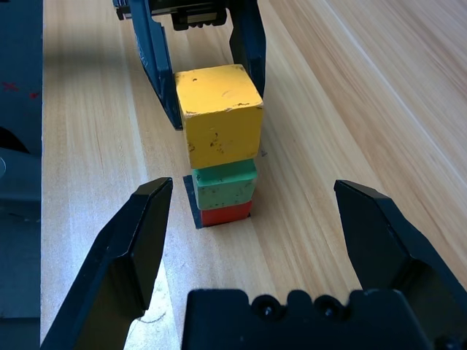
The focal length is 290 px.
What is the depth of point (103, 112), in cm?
29.2
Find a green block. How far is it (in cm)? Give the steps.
Position in the image: (226, 185)
Edges: (195, 190), (254, 179)
Span in pixels = √((254 − 195)² + (190 − 179)²) = 60 px
True span ≈ 4.0 cm
Distance from the camera = focal length × true span ÷ span in pixels = 290 × 4.0 ÷ 60 = 19.3 cm
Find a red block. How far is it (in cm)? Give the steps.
Position in the image: (228, 214)
Edges: (201, 218), (249, 209)
Span in pixels = √((249 − 201)² + (218 − 209)²) = 49 px
True span ≈ 3.9 cm
Distance from the camera = focal length × true span ÷ span in pixels = 290 × 3.9 ÷ 49 = 23.1 cm
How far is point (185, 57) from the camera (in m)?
0.344
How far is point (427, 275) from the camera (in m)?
0.077
